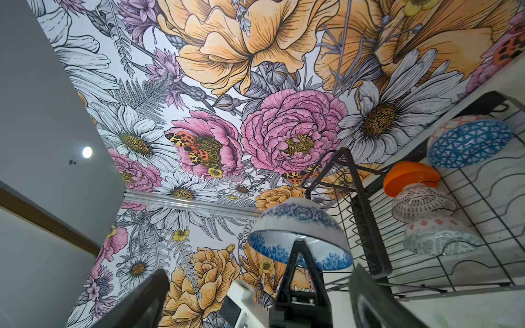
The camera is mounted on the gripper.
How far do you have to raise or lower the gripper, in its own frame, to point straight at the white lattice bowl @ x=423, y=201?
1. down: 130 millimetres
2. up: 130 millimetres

1. down: 130 millimetres

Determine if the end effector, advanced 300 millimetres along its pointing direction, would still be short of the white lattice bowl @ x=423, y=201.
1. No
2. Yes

1. No

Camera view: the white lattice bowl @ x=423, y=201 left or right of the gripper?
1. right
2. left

1. right

